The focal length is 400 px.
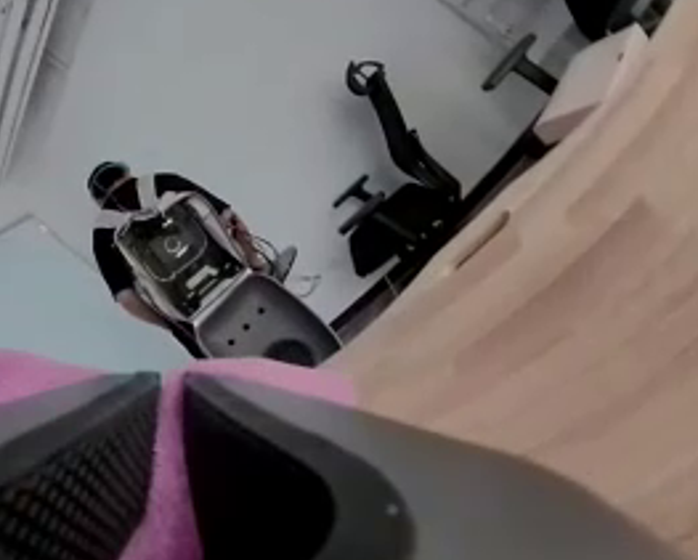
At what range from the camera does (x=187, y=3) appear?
5.540 ft

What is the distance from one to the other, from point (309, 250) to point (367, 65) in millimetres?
1109

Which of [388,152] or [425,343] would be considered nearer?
[425,343]

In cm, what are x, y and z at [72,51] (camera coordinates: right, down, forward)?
(-166.9, -144.0, 183.4)

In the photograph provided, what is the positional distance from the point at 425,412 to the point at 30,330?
240.9 centimetres

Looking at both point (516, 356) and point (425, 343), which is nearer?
point (516, 356)

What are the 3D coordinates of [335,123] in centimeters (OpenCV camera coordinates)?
(-3.3, -78.4, 200.1)

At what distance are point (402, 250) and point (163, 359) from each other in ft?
5.62

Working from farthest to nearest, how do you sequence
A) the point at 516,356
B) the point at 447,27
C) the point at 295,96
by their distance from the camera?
1. the point at 295,96
2. the point at 447,27
3. the point at 516,356

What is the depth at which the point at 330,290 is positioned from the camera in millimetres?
2523

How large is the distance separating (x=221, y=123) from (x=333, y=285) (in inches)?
45.54

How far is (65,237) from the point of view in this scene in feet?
7.72

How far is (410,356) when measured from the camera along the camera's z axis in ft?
1.78

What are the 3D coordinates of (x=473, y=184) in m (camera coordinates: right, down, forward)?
(0.642, -0.453, 2.109)

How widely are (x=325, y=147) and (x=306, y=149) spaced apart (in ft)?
0.33

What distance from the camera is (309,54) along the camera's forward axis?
1821 millimetres

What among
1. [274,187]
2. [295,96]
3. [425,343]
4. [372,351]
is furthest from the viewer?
[274,187]

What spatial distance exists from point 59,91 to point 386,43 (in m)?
2.13

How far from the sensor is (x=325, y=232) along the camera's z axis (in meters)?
2.33

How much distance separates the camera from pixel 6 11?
4.094 feet

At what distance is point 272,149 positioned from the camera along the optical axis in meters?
2.10

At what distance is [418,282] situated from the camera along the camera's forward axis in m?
0.66

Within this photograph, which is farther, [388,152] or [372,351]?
[388,152]
